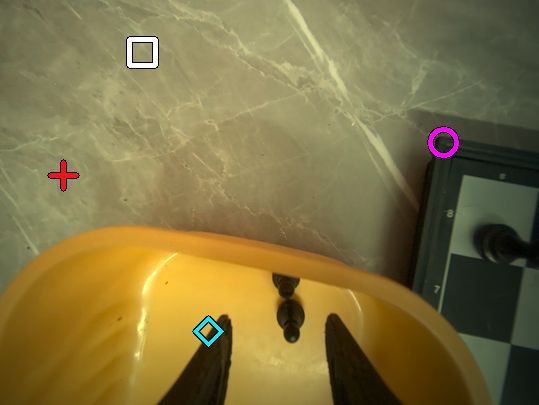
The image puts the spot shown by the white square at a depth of fourteen centimetres.
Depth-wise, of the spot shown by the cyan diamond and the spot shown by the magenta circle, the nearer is the spot shown by the magenta circle.
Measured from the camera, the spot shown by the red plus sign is fifteen centimetres away.
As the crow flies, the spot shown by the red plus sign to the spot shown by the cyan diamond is thirteen centimetres.
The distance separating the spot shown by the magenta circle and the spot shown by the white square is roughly seventeen centimetres.
